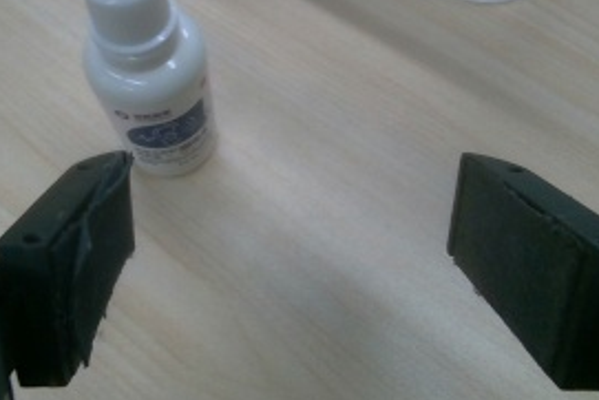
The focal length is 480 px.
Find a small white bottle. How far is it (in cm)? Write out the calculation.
Position in the image: (144, 47)
Edges: (85, 56), (201, 40)
Apparent size = √((201 - 85)² + (56 - 40)²) = 117 px
True size ≈ 2.7 cm
Distance = focal length × true size / apparent size = 480 × 2.7 / 117 = 11.1 cm
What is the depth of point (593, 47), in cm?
17.4
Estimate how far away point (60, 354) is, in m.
0.067
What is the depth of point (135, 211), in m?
0.153
